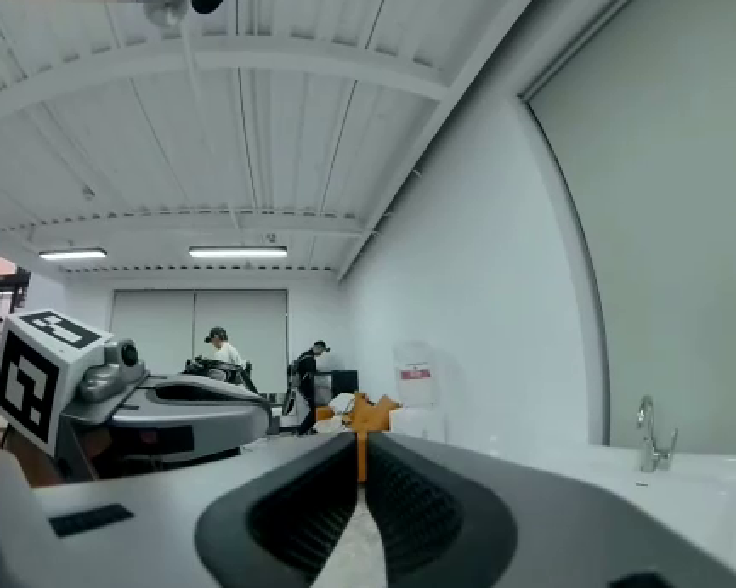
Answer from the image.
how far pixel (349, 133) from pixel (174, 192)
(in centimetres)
184.3 centimetres
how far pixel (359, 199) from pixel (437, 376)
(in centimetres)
192.6 centimetres
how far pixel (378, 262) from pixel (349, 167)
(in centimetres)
118.3 centimetres
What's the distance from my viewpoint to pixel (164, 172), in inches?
72.8 inches
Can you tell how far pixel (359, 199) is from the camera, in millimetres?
2663 millimetres
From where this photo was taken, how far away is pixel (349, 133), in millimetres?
1801 millimetres
